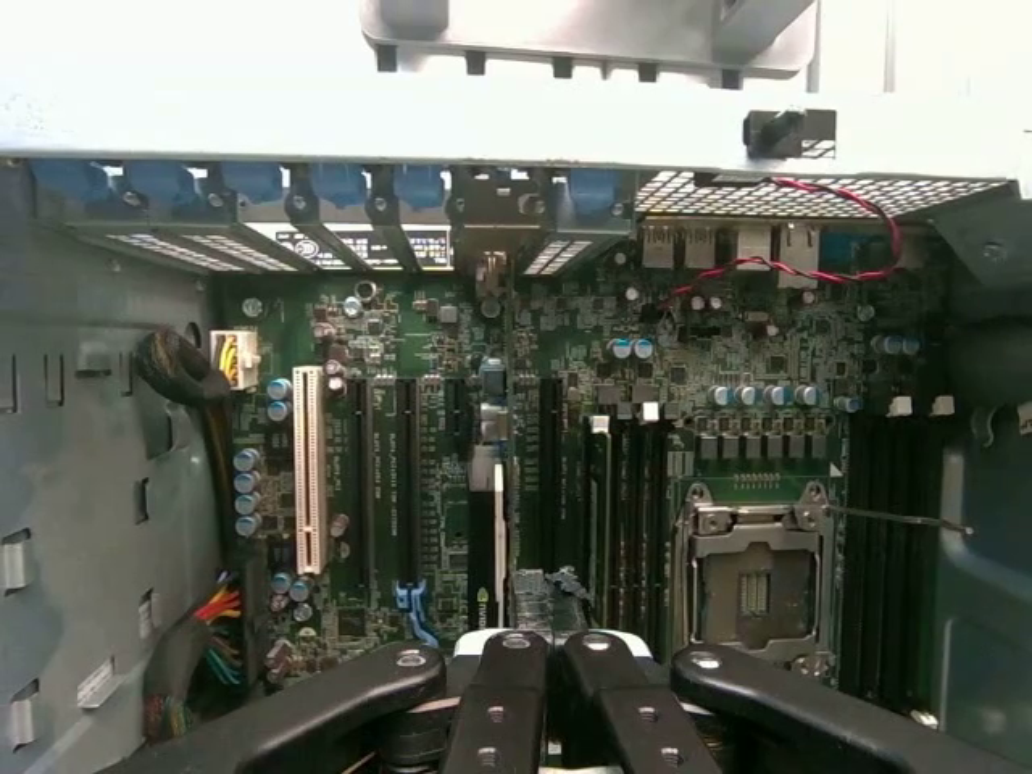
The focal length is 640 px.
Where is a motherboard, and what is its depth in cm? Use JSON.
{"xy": [603, 444], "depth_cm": 25.3}
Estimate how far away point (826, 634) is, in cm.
29.5
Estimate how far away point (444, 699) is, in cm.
9.6
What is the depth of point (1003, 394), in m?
0.261
